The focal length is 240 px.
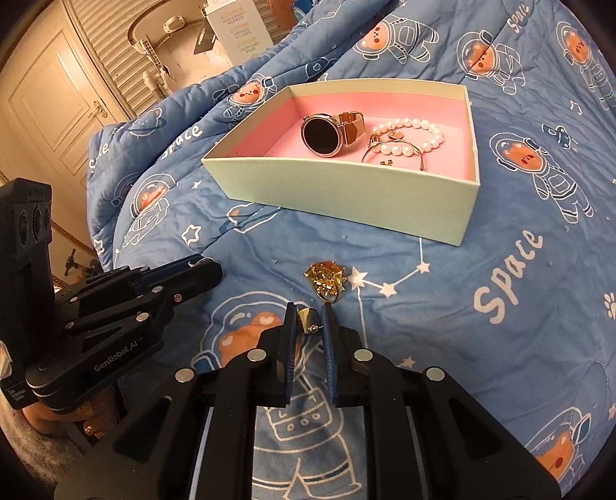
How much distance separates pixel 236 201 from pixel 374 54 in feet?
0.844

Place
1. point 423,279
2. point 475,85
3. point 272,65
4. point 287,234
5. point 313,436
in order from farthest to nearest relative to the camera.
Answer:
1. point 272,65
2. point 475,85
3. point 287,234
4. point 423,279
5. point 313,436

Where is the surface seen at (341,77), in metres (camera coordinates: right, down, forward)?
(0.046, -0.235, 0.261)

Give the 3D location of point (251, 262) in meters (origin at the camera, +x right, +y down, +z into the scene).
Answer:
(-0.038, 0.010, 0.160)

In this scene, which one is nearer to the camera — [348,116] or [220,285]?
[220,285]

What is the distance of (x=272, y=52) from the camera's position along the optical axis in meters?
0.289

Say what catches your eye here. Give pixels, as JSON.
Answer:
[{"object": "gold ring", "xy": [325, 285]}]

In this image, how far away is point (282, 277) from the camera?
0.146 meters

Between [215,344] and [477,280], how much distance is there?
0.511 ft

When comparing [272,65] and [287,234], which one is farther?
[272,65]

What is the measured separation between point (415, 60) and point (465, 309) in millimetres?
298

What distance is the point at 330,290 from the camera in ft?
0.420

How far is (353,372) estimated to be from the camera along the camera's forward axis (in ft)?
0.245

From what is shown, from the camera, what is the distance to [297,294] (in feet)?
0.448

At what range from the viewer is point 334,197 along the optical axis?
14.1cm

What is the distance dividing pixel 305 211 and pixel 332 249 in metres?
0.040

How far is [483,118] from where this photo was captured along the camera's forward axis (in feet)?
0.581

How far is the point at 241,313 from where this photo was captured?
13.7cm
